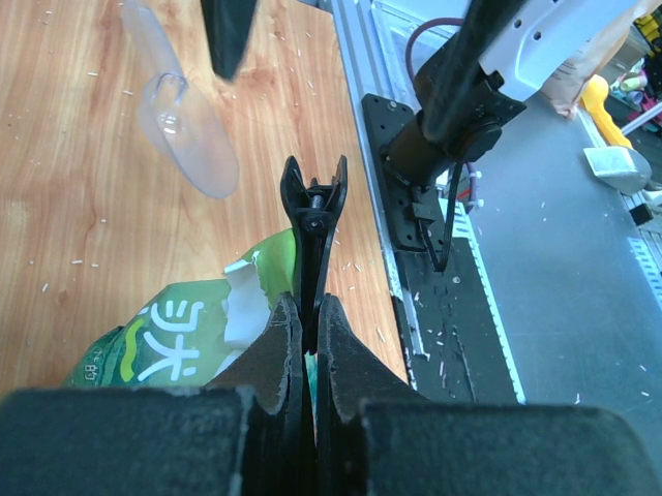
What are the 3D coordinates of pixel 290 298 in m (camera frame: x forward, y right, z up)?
(0.139, -0.013, -0.016)

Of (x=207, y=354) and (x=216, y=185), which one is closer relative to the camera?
(x=207, y=354)

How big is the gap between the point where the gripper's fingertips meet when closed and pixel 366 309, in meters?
0.24

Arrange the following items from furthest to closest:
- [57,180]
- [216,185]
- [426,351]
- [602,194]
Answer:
[602,194]
[426,351]
[216,185]
[57,180]

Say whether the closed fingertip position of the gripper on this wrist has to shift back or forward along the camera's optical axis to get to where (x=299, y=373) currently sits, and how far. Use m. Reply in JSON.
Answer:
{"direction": "back", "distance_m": 0.063}

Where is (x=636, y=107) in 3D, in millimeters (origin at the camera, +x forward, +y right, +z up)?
(2968, 1987, 913)

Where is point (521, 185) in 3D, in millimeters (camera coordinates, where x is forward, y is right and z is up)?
(603, 253, 83)

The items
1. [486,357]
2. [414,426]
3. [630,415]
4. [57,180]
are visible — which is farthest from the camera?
[630,415]

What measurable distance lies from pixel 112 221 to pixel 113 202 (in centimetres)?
1.6

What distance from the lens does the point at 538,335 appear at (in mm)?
477

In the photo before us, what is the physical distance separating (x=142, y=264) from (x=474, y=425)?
0.31 m

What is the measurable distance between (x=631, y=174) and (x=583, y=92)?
157mm

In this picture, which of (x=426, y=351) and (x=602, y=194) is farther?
(x=602, y=194)

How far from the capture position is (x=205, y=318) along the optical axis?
16.4 cm

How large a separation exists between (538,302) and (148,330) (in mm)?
452

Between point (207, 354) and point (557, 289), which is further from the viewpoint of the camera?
point (557, 289)

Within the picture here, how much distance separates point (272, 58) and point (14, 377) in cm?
38.4

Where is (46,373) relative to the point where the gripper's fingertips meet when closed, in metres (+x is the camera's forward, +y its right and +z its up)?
(0.102, -0.159, -0.054)

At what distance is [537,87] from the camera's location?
0.36m

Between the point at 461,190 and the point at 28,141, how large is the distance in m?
0.43

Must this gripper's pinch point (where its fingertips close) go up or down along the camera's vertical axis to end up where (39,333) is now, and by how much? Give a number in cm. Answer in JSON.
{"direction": "down", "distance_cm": 3.2}

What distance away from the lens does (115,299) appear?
0.948 feet

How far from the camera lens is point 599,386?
0.49m

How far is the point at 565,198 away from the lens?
0.65 metres

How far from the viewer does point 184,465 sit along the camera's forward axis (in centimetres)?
3.0

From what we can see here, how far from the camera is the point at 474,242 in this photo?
1.632 ft

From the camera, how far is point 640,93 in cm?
292.8
